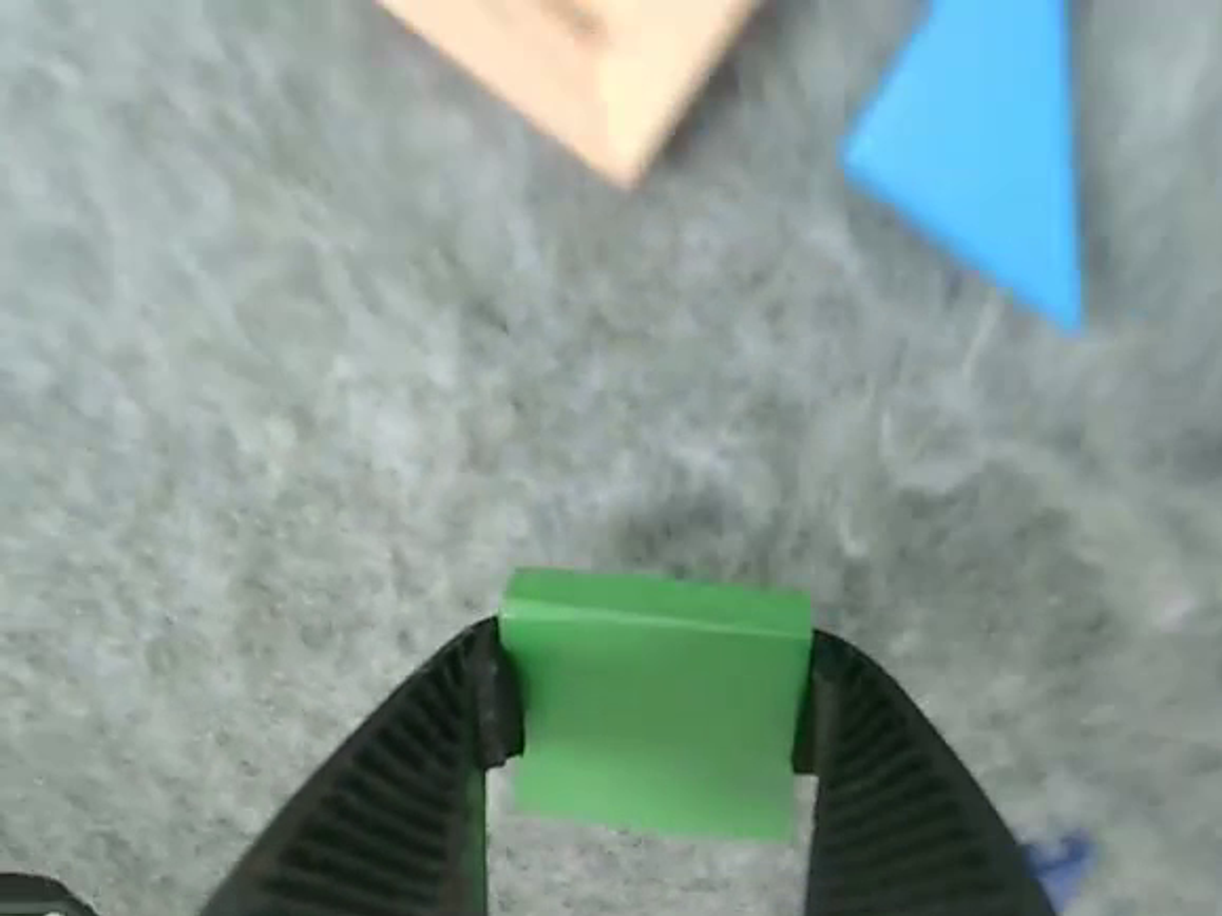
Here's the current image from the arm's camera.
Which edge should a side-to-side scan start from, left or right, if the blue triangle is meant to come after the green square?
left

To push the green square toward the blue triangle, should I put my hand on the right or left side of the green square, as seen from the camera?
left

